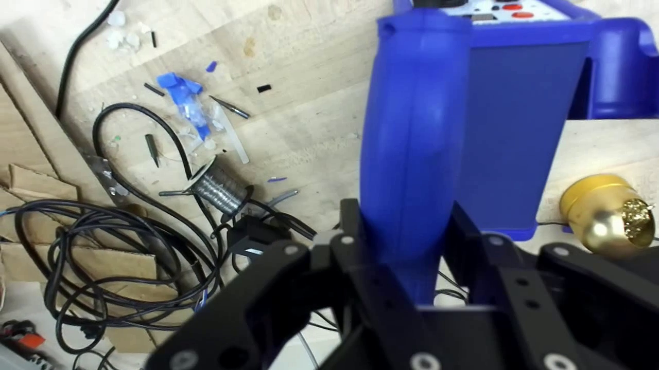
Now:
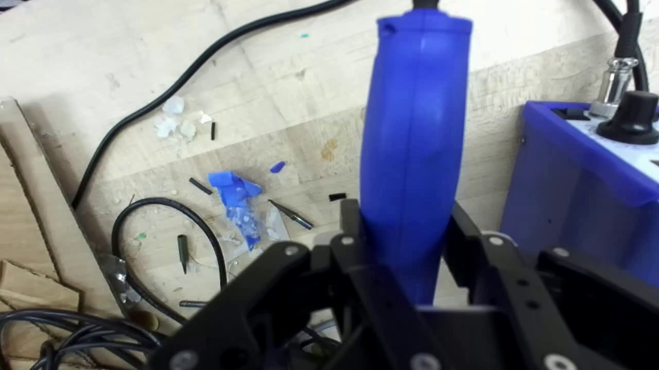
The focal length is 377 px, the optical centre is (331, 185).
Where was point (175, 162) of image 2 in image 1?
[129, 70]
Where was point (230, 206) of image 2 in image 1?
[180, 104]
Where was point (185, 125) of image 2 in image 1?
[130, 36]
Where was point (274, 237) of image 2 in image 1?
[220, 127]
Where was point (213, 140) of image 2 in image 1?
[155, 47]
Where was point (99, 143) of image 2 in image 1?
[65, 59]
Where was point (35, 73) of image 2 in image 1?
[1, 1]
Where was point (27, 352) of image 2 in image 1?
[46, 238]
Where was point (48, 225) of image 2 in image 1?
[39, 132]
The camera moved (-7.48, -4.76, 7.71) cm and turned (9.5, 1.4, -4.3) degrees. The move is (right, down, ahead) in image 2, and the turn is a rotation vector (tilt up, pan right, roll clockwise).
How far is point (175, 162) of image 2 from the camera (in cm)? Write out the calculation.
Same point in image 1: (129, 70)
Lens distortion: small
With the camera's turn undone = (129, 70) rotated by (-9.5, -1.4, 4.3) degrees = (132, 120)
Disparity in x = 132 - 175 = -43 px
Pixels from centre = 132 - 331 = -199 px
Depth = (focal length · move right - pixels from centre · move ahead) / disparity = (377 · (-7.48) - (-199) · 7.71) / (-43) = (-2819.96 - (-1534.29)) / (-43) = -1285.67 / (-43) = 29.9 cm
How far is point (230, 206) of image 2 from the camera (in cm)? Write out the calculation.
Same point in image 1: (180, 104)
Lens distortion: small
With the camera's turn undone = (180, 104) rotated by (-9.5, -1.4, 4.3) degrees = (177, 156)
Disparity in x = 177 - 230 = -53 px
Pixels from centre = 177 - 331 = -154 px
Depth = (focal length · move right - pixels from centre · move ahead) / disparity = (377 · (-7.48) - (-154) · 7.71) / (-53) = (-2819.96 - (-1187.34)) / (-53) = -1632.62 / (-53) = 30.8 cm
